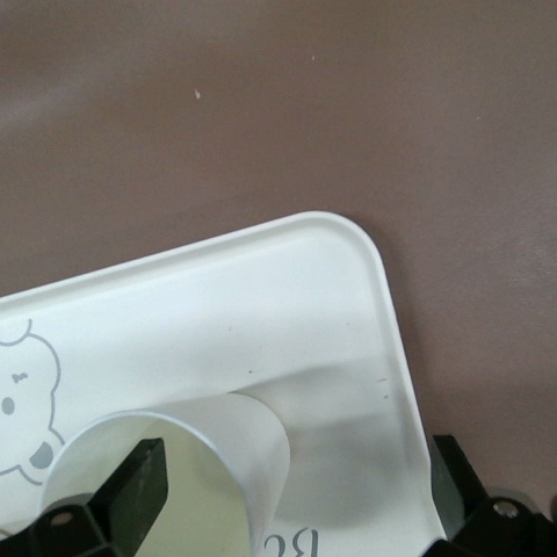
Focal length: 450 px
Question: fingertips to the tray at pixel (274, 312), forward component along the tool axis only? Report lengths in inches.
Answer: 2.6

Question: The tray is the target. How far do I shift sideways and vertically to align? Report lengths in inches.
Answer: left 0.6 / up 1.4

Question: Estimate the left/right move needed to align the gripper with the cup. Report lengths in inches.
Answer: left 0.9

